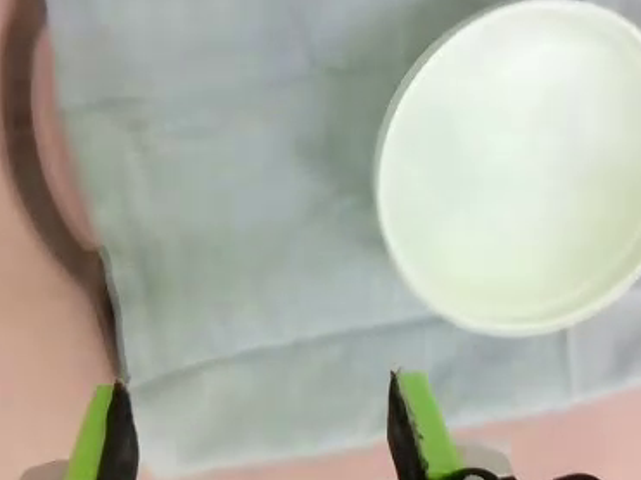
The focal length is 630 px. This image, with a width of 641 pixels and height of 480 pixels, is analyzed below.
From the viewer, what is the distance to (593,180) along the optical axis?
9.64 inches

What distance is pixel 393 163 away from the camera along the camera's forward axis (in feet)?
0.736

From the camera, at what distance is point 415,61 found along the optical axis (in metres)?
0.222

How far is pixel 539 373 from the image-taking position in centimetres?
28.6

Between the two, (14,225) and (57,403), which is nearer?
(14,225)

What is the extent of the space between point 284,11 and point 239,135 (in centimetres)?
4.8

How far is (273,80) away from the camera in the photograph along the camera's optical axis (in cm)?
21.9

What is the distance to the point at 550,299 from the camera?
0.258m

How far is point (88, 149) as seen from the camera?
216 millimetres

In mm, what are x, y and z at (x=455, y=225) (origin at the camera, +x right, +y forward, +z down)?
(53, 243, -6)

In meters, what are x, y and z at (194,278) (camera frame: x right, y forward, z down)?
(-0.050, 0.247, 0.016)

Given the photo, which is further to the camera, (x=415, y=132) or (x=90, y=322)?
(x=90, y=322)

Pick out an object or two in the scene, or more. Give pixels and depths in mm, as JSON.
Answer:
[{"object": "mint bowl", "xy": [534, 163], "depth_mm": 240}]

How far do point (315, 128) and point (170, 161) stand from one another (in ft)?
0.180

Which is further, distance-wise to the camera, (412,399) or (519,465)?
(519,465)

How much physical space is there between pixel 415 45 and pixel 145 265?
0.434ft

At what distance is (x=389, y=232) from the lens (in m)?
0.230

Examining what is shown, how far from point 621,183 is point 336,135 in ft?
0.406
